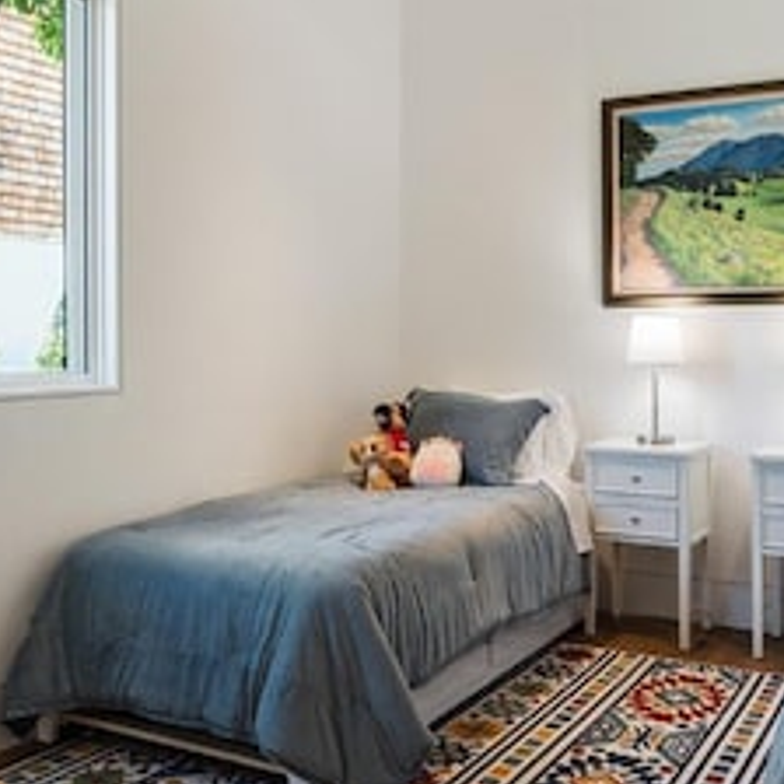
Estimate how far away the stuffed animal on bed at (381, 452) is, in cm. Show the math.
Edges: (381, 402), (381, 491)
Physical size ≈ 33.6 cm
Size in the image = 491 - 402 = 89 px
Focal length ≈ 1050 px
Depth = focal length × physical size / size in the image = 1050 × 33.6 / 89 = 396.4 cm
